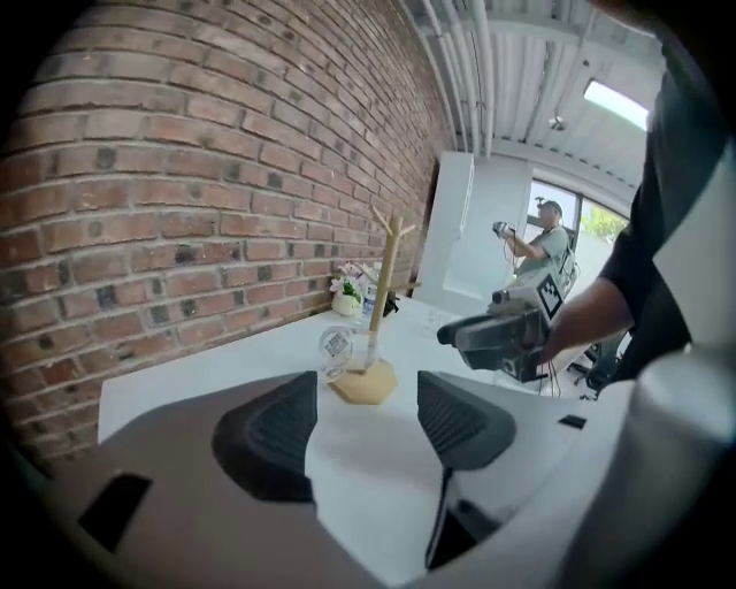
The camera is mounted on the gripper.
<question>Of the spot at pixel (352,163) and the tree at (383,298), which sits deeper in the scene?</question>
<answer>The spot at pixel (352,163) is further away.</answer>
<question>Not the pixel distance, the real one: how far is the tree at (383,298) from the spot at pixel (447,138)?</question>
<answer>~2198 millimetres</answer>
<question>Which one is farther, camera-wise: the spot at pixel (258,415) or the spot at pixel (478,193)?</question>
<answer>The spot at pixel (478,193) sits farther back.</answer>
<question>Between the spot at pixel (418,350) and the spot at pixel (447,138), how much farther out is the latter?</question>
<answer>About 929 millimetres.</answer>
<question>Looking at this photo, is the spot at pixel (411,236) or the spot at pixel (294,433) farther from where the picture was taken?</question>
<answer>That's the spot at pixel (411,236).</answer>
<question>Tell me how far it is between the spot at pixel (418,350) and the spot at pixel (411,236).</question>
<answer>Estimated: 984 millimetres.</answer>
